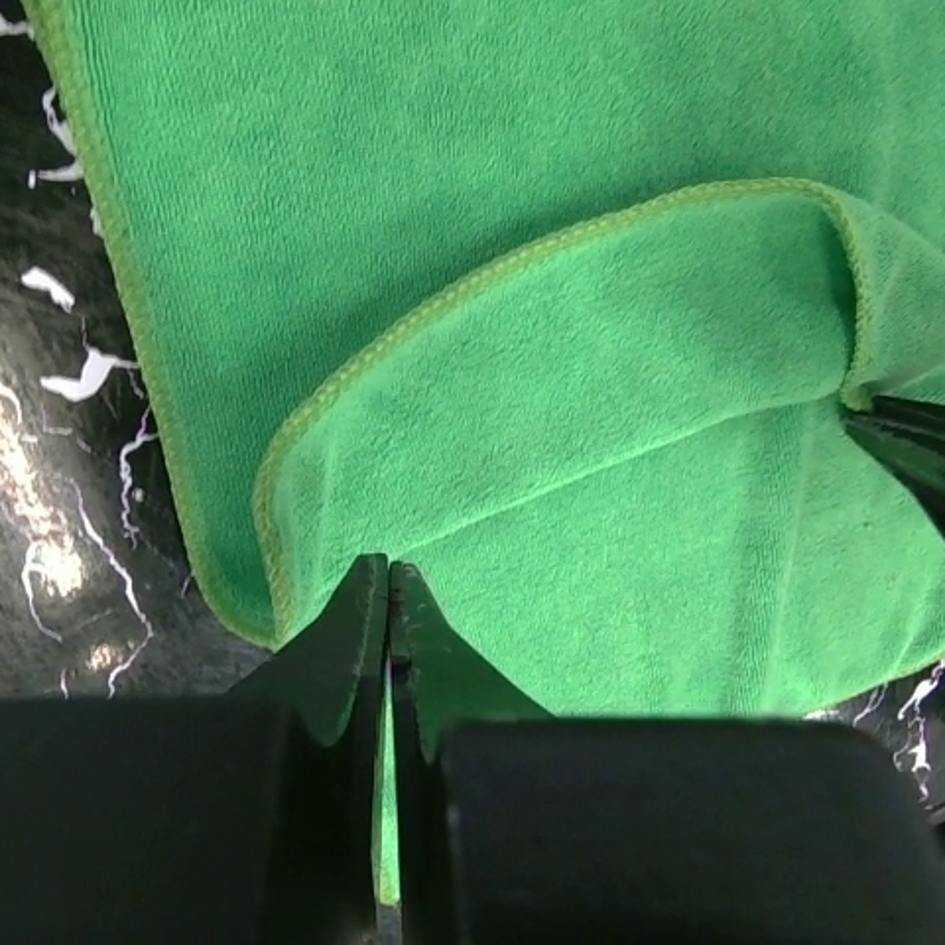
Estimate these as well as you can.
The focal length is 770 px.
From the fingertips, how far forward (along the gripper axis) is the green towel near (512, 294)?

7.2 cm

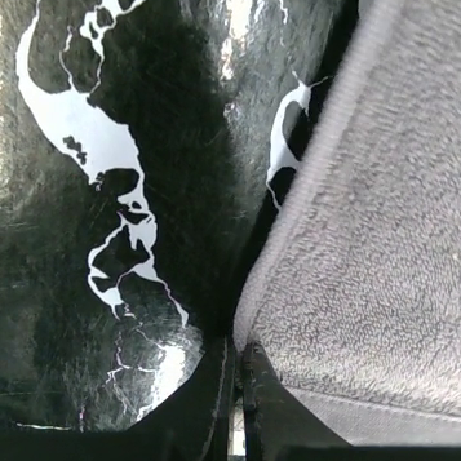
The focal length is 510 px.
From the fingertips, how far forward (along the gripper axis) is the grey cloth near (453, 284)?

1.6 cm

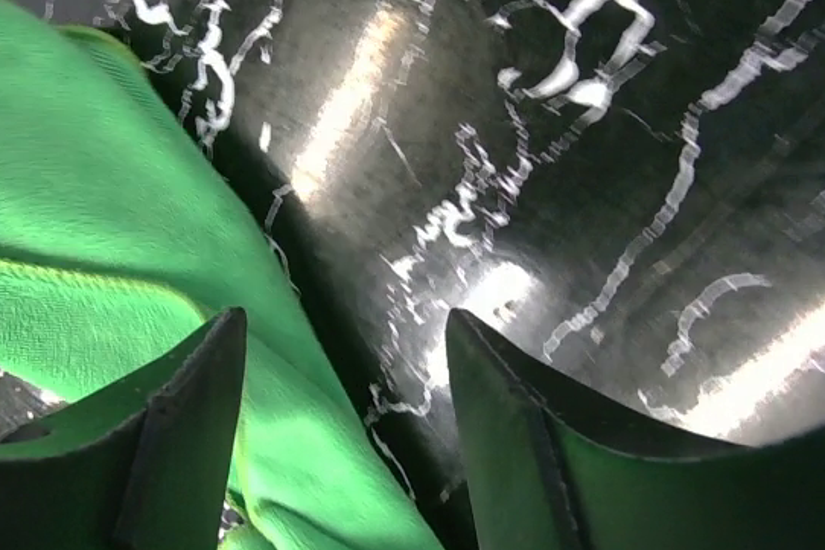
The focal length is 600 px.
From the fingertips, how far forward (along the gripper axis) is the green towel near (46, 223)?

3.8 cm

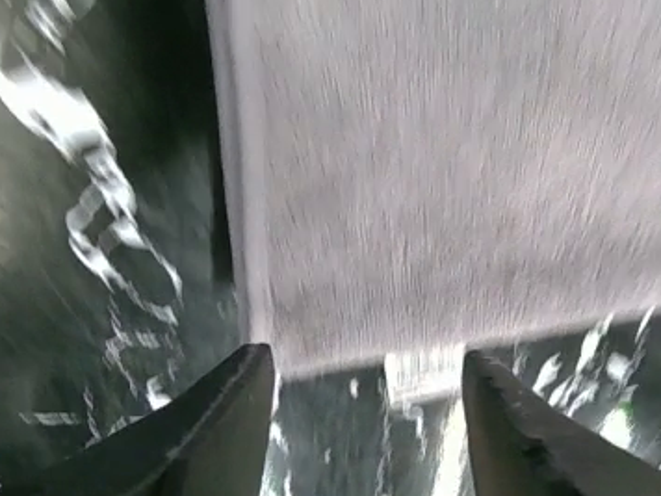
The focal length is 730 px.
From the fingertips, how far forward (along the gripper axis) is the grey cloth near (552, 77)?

9.1 cm

